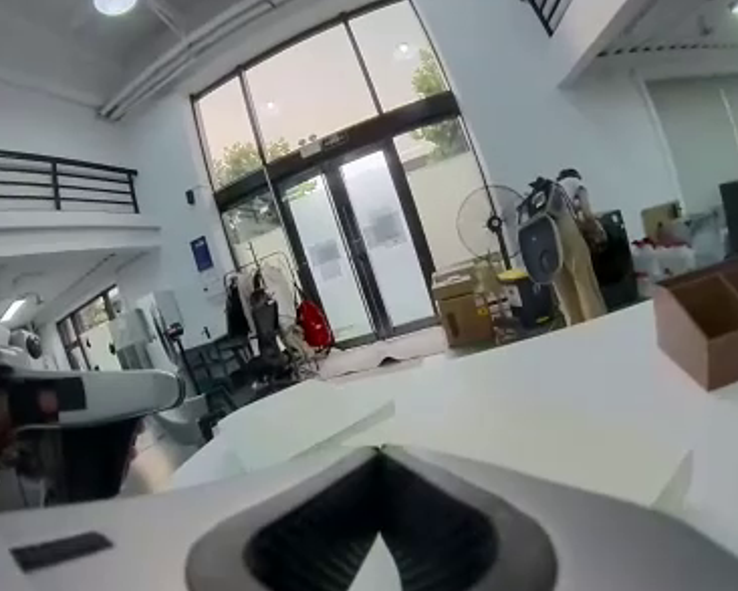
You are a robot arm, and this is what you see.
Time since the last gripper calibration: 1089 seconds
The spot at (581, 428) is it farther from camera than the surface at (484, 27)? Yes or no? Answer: no
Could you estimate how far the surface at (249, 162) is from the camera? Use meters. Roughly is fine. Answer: I'd estimate 3.9 m.
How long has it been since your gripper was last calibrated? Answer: 1089 seconds
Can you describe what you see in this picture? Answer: From above a white table, you see a bright, high-ceilinged room with tall glass doors, a clothes rack, a standing fan, boxes and a person standing on the right.
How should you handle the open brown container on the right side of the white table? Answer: Grip it gently by one of its upright walls and keep it level so nothing inside spills.
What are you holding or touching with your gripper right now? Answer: A pale, pointed piece shows between your jaws, but it isn't clear whether you're gripping it.
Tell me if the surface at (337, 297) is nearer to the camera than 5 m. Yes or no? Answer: yes
